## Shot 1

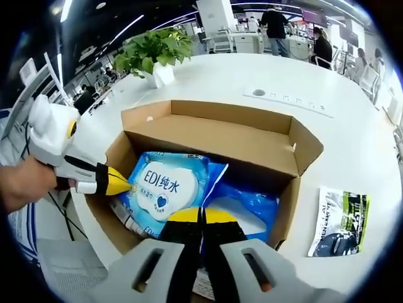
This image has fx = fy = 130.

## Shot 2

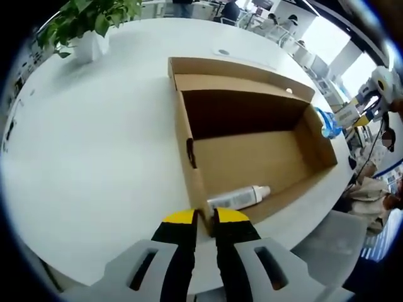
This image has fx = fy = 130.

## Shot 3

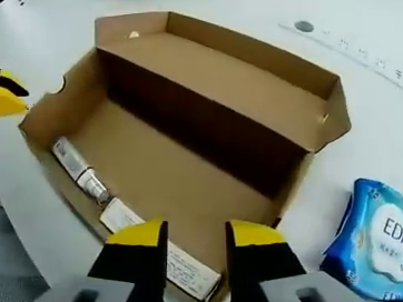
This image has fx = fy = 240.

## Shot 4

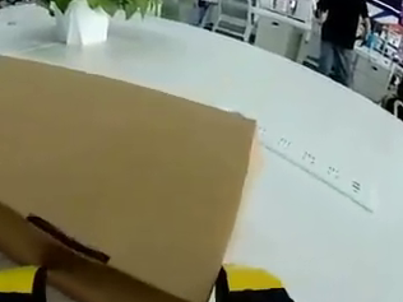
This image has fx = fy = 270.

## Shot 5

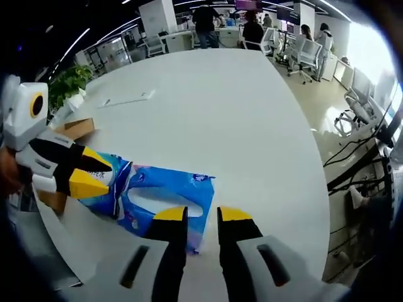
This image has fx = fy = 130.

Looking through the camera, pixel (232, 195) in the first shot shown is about 0.153 m away.
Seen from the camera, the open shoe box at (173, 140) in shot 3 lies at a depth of 0.293 m.
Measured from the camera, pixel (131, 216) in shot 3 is 0.197 m away.
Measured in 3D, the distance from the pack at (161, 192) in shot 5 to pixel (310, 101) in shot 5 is 2.253 m.
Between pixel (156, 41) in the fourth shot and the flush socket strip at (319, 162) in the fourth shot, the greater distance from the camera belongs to pixel (156, 41) in the fourth shot.
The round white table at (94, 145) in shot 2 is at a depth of 0.171 m.
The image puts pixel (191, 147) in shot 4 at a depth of 0.154 m.
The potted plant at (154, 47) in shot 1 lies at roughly 0.395 m from the camera.
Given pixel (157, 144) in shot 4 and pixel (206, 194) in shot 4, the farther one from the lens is pixel (157, 144) in shot 4.
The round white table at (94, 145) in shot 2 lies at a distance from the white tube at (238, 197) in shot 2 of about 0.250 m.
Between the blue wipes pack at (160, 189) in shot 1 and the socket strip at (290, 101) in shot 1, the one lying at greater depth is the socket strip.
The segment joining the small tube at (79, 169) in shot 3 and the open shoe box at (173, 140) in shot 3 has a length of 0.123 m.
